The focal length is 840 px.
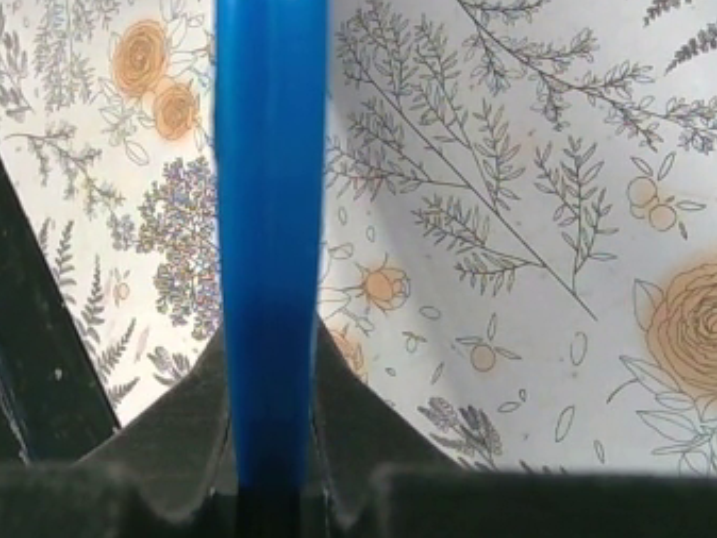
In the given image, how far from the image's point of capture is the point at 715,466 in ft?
0.841

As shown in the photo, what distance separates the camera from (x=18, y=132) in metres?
0.458

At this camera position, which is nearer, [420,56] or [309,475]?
[309,475]

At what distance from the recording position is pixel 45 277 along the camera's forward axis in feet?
1.420

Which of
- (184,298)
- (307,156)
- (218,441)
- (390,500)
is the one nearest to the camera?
(390,500)

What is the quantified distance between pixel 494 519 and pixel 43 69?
1.537 ft

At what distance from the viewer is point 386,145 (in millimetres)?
325

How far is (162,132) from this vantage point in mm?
393

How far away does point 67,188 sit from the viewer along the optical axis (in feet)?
1.411

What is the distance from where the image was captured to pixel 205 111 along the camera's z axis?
0.378 m

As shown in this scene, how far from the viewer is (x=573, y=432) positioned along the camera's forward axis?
27.9 cm

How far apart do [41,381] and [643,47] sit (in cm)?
32.8

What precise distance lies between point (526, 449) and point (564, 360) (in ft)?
0.107

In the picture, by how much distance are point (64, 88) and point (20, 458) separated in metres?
0.199

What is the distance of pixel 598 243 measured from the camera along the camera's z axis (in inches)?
10.97

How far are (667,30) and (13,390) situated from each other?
1.181ft

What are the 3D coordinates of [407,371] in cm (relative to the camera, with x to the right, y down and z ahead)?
(1.7, 3.7, 31.3)

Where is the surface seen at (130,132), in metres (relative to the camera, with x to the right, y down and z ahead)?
(-0.114, -0.068, 0.406)

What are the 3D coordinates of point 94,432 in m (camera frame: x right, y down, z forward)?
(-0.129, 0.080, 0.404)

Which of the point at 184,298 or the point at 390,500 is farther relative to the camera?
the point at 184,298

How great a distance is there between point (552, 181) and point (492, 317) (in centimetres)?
5.1

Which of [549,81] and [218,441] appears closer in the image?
[218,441]

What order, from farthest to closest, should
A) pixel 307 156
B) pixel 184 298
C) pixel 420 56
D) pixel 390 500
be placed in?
pixel 184 298 > pixel 420 56 > pixel 307 156 > pixel 390 500
